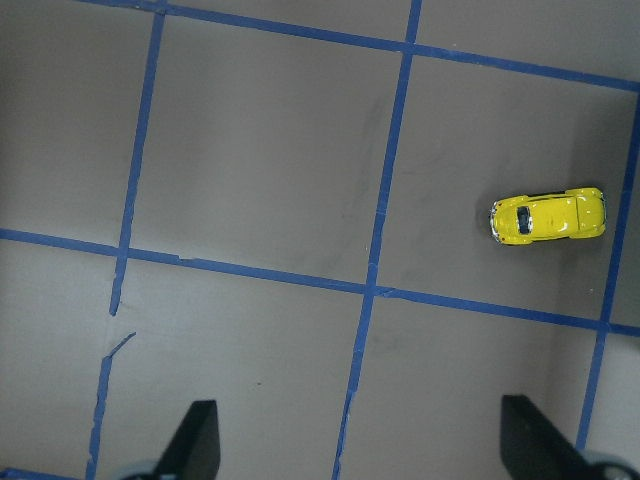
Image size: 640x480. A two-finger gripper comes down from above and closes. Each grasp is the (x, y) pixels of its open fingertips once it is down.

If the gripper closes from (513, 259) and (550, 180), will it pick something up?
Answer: Yes

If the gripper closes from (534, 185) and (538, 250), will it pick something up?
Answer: Yes

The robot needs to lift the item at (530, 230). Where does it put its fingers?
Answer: [[540, 184], [545, 248]]

